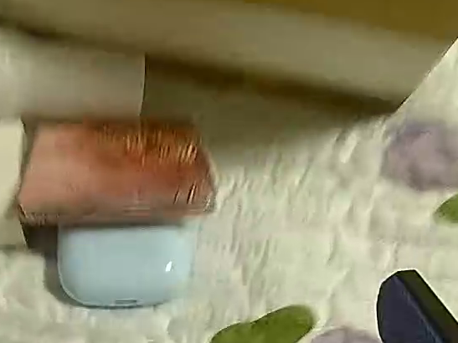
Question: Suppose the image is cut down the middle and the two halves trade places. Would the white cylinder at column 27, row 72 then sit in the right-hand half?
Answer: yes

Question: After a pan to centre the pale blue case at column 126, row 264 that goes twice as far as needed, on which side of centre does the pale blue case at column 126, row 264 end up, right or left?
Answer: right

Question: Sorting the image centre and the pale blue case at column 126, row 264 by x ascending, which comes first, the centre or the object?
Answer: the object

